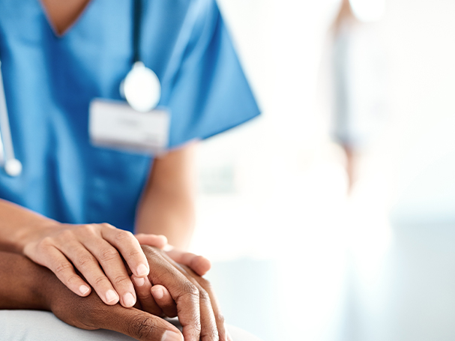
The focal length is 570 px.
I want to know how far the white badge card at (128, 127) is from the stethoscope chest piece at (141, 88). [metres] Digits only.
0.039
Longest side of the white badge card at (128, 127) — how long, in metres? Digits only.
0.079
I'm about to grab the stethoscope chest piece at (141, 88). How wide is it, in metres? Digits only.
0.049
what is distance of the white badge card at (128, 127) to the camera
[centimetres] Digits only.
55.5
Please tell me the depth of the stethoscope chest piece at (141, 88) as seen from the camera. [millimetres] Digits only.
549
